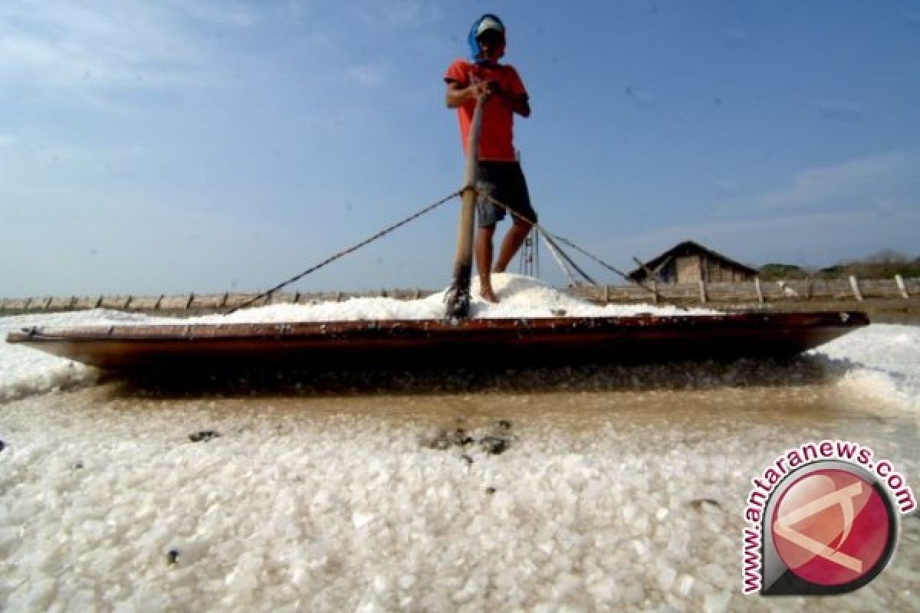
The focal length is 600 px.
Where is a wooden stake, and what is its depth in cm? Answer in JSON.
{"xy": [465, 224], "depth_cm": 293.7}
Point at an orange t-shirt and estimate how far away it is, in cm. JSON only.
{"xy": [491, 110], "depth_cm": 346.7}
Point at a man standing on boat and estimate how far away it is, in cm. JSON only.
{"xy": [491, 143], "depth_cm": 344.4}
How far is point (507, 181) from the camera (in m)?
3.465
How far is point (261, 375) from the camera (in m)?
2.443
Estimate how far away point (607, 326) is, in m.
2.050
